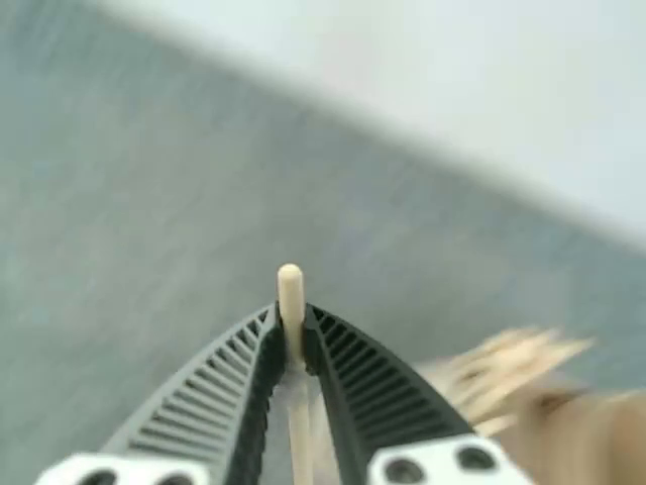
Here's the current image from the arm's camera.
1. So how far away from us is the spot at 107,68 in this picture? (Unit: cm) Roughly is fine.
38 cm
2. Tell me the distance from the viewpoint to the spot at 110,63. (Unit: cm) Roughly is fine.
38 cm
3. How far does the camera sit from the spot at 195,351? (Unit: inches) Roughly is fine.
13 in
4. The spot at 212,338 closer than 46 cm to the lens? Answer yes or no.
yes
